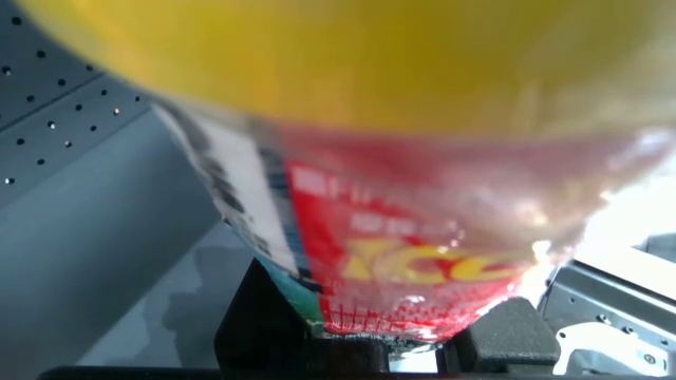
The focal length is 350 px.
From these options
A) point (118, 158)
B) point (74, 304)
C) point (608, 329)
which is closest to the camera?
point (74, 304)

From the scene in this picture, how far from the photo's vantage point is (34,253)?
0.23 metres

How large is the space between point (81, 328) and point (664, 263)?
1.916 ft

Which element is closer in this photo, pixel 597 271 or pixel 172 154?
pixel 172 154

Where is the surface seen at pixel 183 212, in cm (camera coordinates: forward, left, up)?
(26.7, 12.0, -1.4)

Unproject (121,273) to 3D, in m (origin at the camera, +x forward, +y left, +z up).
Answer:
(0.232, 0.146, -0.054)

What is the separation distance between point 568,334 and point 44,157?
0.54m

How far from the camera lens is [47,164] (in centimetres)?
28.2

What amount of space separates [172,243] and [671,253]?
0.56 m

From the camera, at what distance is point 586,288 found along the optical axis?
42.5 cm

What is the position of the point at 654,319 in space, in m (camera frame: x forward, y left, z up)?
(0.389, -0.361, -0.142)

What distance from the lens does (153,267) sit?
0.24 metres

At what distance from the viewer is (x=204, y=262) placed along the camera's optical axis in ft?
0.81

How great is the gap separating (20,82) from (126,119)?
0.285 ft

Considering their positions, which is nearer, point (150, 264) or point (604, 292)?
point (150, 264)

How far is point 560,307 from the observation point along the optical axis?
0.42m

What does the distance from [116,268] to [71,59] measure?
171 mm

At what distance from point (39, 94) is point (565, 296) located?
578 millimetres

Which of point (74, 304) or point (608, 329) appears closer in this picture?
point (74, 304)

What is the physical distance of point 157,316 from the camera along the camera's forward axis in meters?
0.22

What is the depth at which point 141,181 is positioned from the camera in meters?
0.28

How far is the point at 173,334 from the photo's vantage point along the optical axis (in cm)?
21.5

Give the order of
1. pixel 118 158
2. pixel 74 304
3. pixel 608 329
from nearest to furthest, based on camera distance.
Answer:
pixel 74 304 → pixel 118 158 → pixel 608 329
